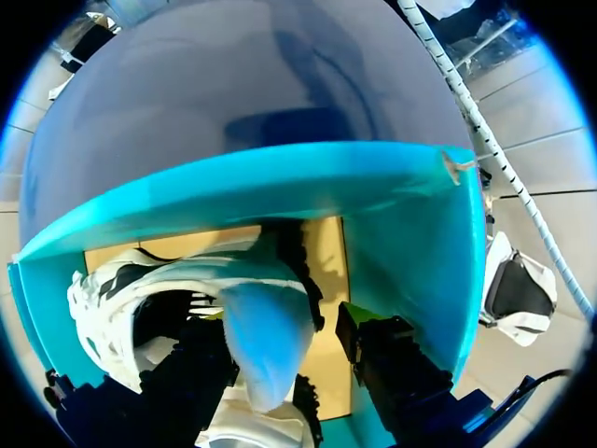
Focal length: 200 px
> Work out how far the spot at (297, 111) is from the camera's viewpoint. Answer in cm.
Measured from the camera, the spot at (297, 111) is 17.4 cm away.
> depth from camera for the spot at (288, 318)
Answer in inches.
The depth of the spot at (288, 318) is 2.8 in.
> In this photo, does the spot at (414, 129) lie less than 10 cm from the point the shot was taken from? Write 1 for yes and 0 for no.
0
